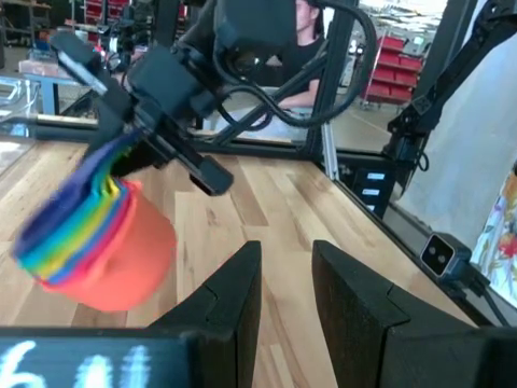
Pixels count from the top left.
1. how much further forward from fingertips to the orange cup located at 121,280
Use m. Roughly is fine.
0.10
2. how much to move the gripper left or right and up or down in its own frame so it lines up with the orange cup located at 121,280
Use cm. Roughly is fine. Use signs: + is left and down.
(+10, +7)
